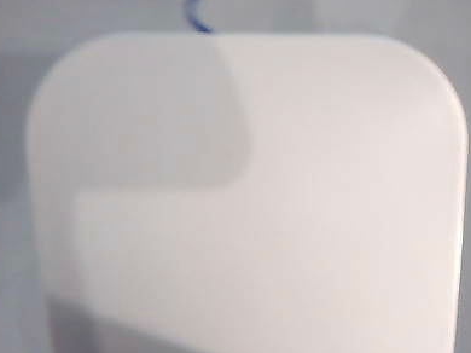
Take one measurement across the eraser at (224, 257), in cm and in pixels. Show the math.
Real size ≈ 6.5 cm
Endpoints: (40, 257), (460, 257)
Apparent size = 460 - 40 = 420 px
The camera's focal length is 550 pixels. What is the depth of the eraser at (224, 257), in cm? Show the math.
Depth = focal length × real size / apparent size = 550 × 6.5 / 420 = 8.5 cm
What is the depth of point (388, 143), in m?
0.085
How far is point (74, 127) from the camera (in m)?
0.080
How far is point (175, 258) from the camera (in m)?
0.086
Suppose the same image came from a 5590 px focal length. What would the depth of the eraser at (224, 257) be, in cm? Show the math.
Depth = focal length × real size / apparent size = 5590 × 6.5 / 420 = 86.5 cm
